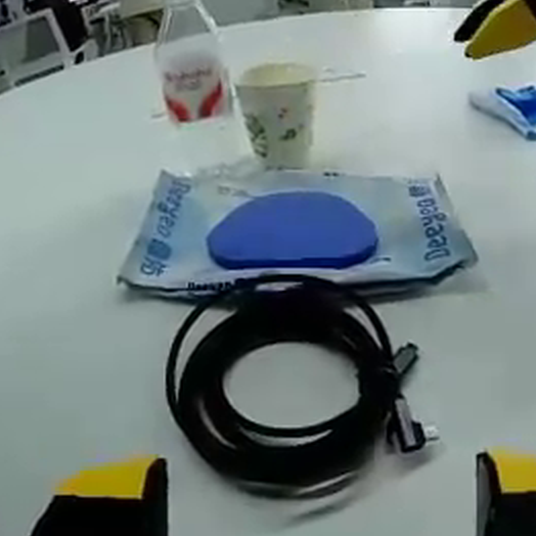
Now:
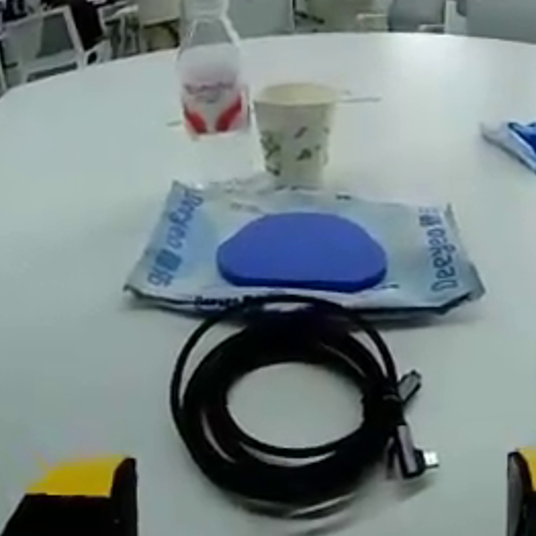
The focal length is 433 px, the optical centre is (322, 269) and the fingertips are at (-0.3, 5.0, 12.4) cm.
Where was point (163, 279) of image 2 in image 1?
[155, 268]
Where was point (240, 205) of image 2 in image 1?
[228, 190]
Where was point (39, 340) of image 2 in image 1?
[37, 340]
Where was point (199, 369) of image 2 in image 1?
[194, 355]
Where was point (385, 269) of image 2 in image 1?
[376, 242]
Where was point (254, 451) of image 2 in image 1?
[252, 433]
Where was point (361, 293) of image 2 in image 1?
[352, 268]
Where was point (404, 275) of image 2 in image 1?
[395, 247]
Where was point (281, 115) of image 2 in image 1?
[262, 97]
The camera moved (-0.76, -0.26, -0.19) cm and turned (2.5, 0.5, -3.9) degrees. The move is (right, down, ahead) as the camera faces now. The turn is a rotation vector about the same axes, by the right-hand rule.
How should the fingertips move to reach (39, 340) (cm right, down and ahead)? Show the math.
In image 1: (37, 340)
Lens distortion: too large to triangulate
Depth by eye ≈ 23.4 cm
Right of the camera ≈ -18.3 cm
Down from the camera ≈ 4.6 cm
From the fingertips = (right, down, depth) - fingertips = (-18.3, 4.6, 23.4) - (-0.3, 5.0, 12.4) = (-18.0, -0.4, 11.0) cm
Between the fingers? no
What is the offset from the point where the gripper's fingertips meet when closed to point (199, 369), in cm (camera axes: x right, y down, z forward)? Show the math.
In image 1: (194, 355)
Lens distortion: small
Without the rotation = (194, 355) rotated by (-2.5, -0.5, 3.9) degrees = (182, 366)
Disparity in x = 182 - 199 = -17 px
Pixels from centre = 182 - 322 = -140 px
Depth = (focal length · move right - pixels from centre · move ahead) / disparity = (433 · (-0.76) - (-140) · (-0.19)) / (-17) = (-329.08 - 26.6) / (-17) = -355.68 / (-17) = 20.9 cm
Right of the camera ≈ -6.2 cm
Down from the camera ≈ 5.1 cm
From the fingertips = (right, down, depth) - fingertips = (-6.2, 5.1, 20.9) - (-0.3, 5.0, 12.4) = (-5.9, 0.1, 8.5) cm
Between the fingers? no
